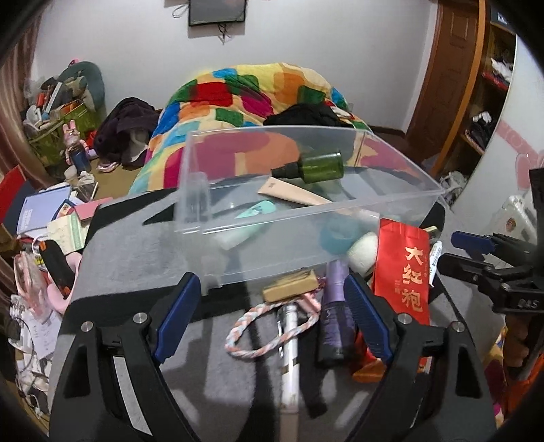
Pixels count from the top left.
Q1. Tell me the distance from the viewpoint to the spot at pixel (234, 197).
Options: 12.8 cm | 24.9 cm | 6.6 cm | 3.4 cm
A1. 24.9 cm

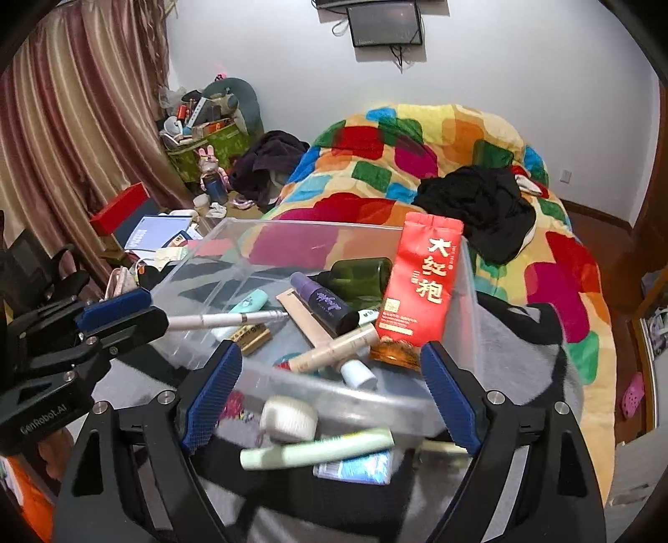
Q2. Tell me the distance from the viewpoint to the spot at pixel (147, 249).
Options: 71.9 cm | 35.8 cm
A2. 71.9 cm

